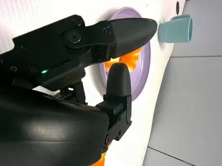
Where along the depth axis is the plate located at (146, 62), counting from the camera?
0.295 m

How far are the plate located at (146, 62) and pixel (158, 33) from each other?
0.121 m

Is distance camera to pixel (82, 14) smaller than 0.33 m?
yep

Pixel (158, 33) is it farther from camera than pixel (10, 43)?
yep

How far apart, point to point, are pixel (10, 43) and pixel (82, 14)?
0.088 m

